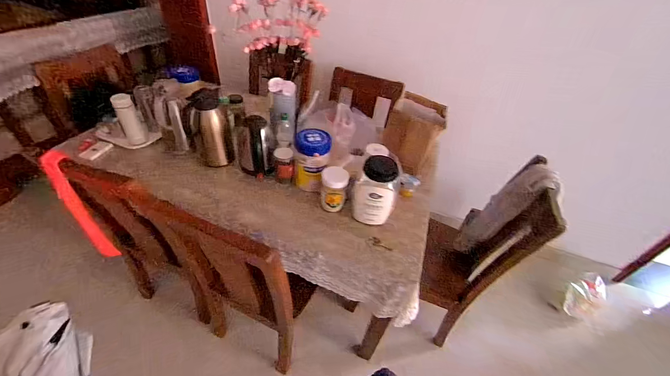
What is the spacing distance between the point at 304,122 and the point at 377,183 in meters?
0.450

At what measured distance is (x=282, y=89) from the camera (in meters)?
1.128

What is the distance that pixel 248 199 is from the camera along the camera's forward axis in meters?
1.078

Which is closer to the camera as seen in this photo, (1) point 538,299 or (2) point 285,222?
(2) point 285,222

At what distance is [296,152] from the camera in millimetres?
1079

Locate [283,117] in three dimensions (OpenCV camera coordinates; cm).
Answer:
(-19.1, -26.3, 107.5)

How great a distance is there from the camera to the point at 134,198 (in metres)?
1.026

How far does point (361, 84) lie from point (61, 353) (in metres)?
1.293

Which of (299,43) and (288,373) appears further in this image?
(288,373)

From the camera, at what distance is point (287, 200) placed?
1.079 metres

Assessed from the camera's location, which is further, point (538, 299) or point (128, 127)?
point (538, 299)

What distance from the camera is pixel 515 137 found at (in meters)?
1.151

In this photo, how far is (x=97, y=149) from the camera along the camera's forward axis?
113.1 cm

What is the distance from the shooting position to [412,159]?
44.43 inches

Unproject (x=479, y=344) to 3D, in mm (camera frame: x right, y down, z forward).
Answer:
(801, 872, 1604)

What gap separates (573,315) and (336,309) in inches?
53.65

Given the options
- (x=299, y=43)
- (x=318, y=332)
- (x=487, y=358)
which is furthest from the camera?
(x=487, y=358)

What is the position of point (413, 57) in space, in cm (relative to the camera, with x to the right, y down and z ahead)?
(34.4, -57.0, 126.0)

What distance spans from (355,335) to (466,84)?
126.2 centimetres

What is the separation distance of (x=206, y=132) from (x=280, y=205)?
403 millimetres

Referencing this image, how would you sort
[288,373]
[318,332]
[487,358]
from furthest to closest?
[487,358] > [318,332] > [288,373]

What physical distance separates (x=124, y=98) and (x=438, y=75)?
4.156 feet

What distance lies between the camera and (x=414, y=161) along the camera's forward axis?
1127 mm
